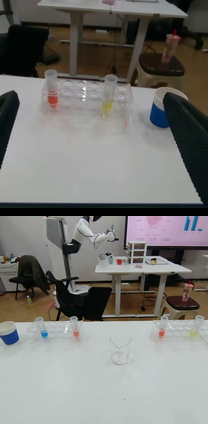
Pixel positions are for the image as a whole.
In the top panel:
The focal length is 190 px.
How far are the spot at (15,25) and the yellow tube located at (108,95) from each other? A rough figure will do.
33 in
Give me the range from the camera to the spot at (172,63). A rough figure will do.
55 in
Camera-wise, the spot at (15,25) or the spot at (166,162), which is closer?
The spot at (166,162)
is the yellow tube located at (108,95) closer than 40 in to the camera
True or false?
True
